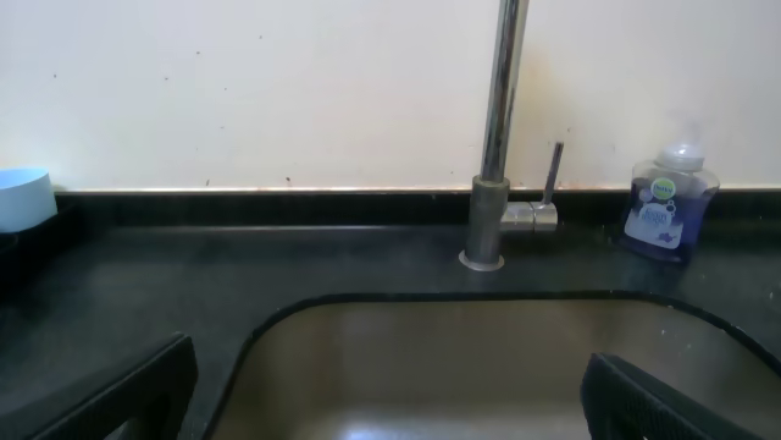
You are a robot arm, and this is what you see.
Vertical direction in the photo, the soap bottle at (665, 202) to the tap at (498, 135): up.
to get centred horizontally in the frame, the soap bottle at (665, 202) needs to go left.
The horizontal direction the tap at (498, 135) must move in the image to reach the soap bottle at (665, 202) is right.
